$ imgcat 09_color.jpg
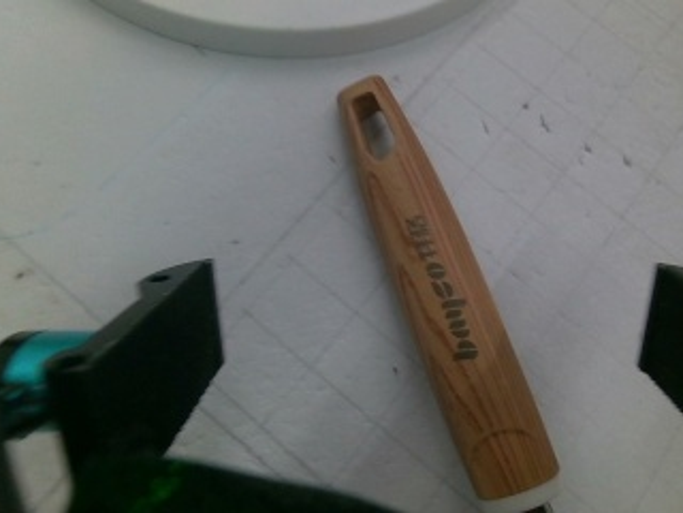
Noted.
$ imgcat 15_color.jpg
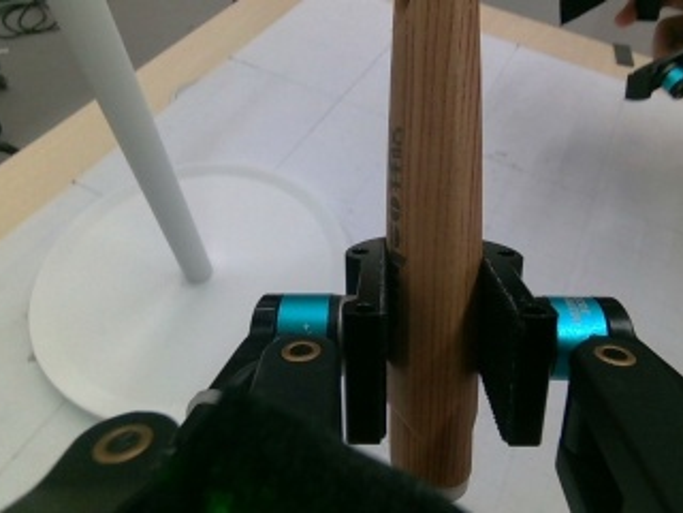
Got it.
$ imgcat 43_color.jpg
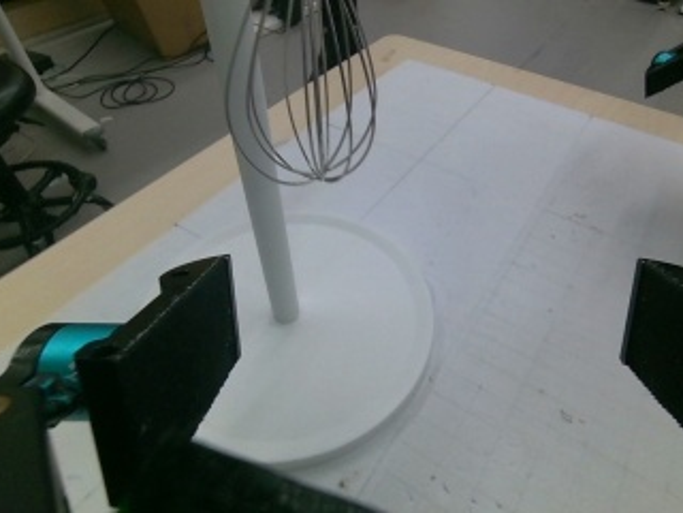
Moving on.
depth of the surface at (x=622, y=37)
Approximately 217.1 centimetres.
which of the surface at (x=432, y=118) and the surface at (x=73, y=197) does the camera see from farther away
The more distant is the surface at (x=73, y=197).
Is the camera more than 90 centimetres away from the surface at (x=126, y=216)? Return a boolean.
False
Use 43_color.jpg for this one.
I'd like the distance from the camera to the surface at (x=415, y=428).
28.2 centimetres.
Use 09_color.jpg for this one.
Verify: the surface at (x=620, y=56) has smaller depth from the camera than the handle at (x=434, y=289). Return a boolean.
False
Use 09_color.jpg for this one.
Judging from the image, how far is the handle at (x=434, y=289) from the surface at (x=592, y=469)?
About 6.9 centimetres.
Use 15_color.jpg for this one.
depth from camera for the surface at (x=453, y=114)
I'd say 7.8 centimetres.
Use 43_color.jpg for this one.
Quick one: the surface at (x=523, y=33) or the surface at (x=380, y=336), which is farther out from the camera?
I'd go with the surface at (x=523, y=33).
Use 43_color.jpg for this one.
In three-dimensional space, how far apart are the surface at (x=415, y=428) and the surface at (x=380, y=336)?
Straight line: 6.4 centimetres.
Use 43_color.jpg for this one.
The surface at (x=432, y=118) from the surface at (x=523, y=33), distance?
209.1 centimetres
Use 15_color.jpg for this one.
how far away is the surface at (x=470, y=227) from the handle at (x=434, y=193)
~0.9 centimetres
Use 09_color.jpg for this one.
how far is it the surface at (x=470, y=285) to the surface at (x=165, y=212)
Around 8.9 centimetres, point to point.
